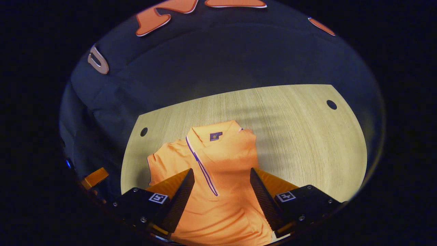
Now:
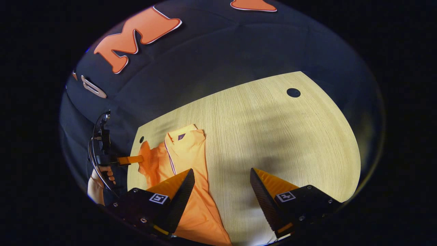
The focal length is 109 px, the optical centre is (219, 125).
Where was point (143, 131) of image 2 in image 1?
[146, 120]
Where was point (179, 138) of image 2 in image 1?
[211, 137]
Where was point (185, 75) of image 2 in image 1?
[238, 57]
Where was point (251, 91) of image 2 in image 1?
[297, 94]
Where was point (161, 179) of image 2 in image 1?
hidden
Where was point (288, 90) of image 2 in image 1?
[327, 101]
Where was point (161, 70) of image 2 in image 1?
[211, 42]
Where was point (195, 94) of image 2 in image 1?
[234, 84]
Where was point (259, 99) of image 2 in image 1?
[306, 104]
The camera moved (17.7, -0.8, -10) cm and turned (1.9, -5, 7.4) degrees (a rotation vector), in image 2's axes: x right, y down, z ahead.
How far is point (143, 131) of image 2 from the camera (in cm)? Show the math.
Match in image 1: (146, 120)
Lens distortion: too large to triangulate
Estimated depth ≈ 61.7 cm
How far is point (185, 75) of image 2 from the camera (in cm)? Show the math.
Match in image 1: (238, 57)
Lens distortion: too large to triangulate
Estimated depth ≈ 36.3 cm
